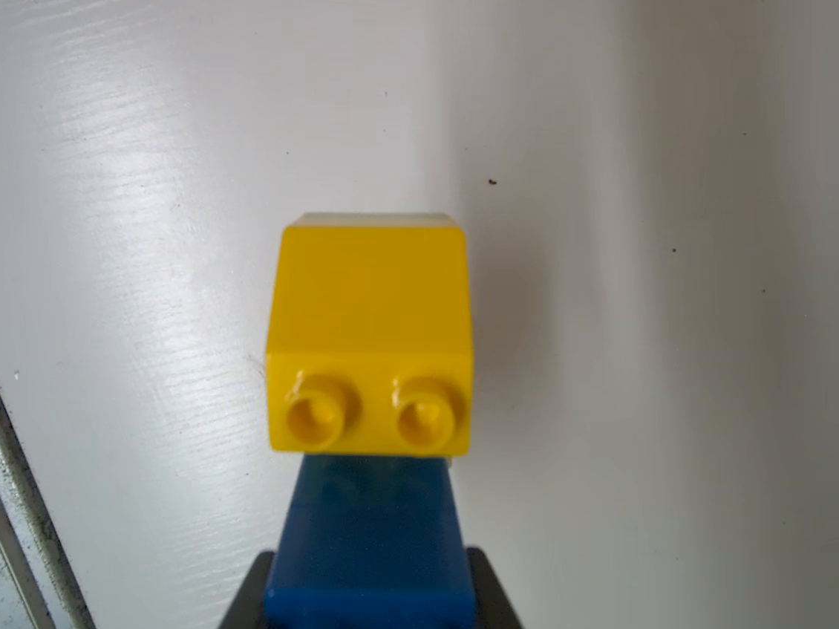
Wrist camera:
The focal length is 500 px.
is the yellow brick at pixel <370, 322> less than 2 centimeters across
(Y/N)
N
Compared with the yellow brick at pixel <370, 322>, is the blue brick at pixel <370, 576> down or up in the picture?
down
